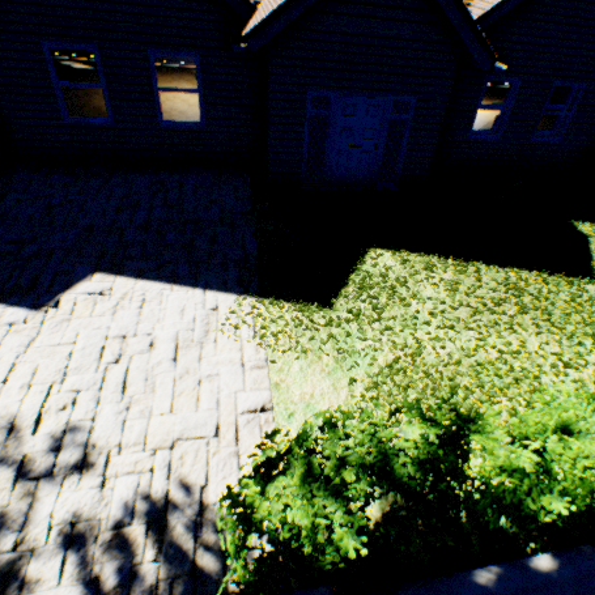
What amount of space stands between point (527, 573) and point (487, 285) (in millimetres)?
5218

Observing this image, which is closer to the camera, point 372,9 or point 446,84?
point 372,9

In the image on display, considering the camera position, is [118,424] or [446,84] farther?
[446,84]

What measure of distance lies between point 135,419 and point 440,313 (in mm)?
4910

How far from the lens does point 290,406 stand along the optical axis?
556 centimetres

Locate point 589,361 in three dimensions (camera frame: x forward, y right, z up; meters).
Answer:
(6.31, 4.68, -1.03)

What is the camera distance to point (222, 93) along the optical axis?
982cm

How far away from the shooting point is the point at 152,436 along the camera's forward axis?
17.0 ft

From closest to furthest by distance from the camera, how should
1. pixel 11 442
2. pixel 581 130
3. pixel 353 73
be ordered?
pixel 11 442 → pixel 353 73 → pixel 581 130

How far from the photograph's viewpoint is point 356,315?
6901 millimetres

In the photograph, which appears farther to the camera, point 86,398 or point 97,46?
point 97,46

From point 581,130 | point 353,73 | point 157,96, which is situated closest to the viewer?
point 353,73

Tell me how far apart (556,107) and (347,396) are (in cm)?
1975

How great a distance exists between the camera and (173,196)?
31.4ft

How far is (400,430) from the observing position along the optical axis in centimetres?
336

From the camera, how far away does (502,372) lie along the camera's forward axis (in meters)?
6.03

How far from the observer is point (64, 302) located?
270 inches

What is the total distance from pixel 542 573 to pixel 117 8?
11.1m

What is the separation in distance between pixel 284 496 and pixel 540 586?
233cm

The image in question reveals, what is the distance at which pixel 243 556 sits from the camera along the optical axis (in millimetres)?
3472

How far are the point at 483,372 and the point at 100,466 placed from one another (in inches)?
202

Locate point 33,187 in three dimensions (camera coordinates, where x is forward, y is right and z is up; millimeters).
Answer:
(9493, -5587, 2362)

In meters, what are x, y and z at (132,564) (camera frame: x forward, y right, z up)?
(4.19, -1.53, -2.52)
